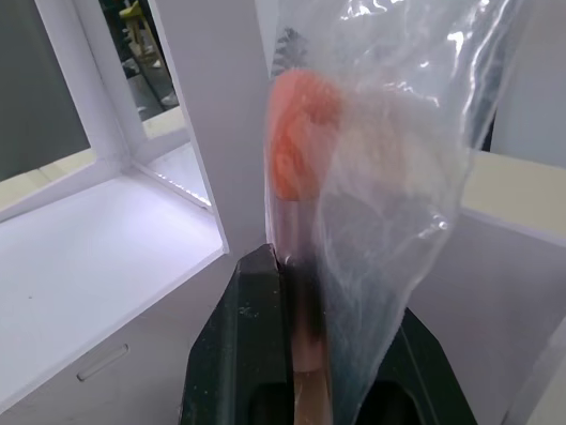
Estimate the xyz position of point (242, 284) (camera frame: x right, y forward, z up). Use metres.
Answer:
(-0.007, 0.073, -0.012)

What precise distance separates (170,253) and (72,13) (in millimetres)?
155

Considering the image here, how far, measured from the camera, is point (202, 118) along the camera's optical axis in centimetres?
13.9

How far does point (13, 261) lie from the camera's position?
212mm

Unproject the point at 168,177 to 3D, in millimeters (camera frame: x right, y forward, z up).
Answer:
(-73, 265, 23)

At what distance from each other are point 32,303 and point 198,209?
9.1cm

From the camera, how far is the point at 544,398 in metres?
0.106

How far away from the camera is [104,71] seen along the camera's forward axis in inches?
10.23

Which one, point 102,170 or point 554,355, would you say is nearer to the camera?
point 554,355

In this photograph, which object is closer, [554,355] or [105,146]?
[554,355]

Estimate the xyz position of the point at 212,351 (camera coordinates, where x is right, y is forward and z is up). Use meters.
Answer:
(-0.011, 0.062, -0.021)

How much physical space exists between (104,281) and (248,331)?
142 mm

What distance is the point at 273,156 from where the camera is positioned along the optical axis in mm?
85

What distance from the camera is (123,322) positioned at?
5.88 inches

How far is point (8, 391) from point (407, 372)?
13.9cm

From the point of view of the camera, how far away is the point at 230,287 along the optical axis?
0.073m

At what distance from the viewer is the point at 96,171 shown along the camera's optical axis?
0.282m

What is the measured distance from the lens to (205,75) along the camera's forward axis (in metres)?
0.135

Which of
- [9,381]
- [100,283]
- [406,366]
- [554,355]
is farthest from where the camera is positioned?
[100,283]

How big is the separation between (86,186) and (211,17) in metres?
0.190

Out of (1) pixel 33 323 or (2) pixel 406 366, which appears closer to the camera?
(2) pixel 406 366

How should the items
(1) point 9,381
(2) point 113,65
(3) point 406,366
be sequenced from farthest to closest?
(2) point 113,65 > (1) point 9,381 > (3) point 406,366

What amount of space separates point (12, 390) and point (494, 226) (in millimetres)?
185
